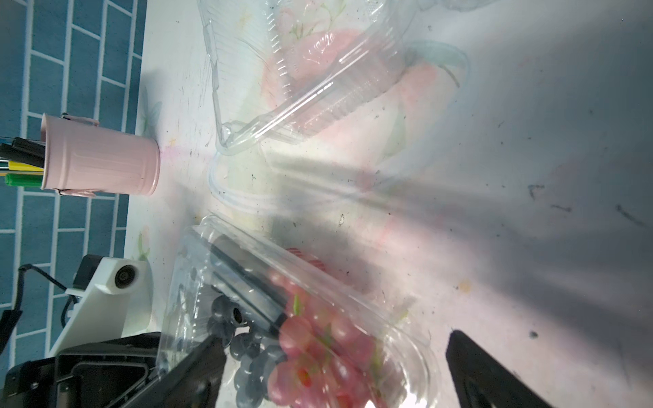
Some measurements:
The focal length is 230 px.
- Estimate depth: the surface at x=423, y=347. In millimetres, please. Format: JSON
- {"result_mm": 135}
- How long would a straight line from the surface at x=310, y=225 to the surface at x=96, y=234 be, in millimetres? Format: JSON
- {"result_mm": 549}
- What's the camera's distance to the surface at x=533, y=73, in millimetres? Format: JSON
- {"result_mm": 112}
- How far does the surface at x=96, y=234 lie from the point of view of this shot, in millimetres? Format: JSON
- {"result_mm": 475}
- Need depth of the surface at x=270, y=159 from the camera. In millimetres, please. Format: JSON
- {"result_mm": 217}
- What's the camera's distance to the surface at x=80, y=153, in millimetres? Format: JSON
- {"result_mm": 297}
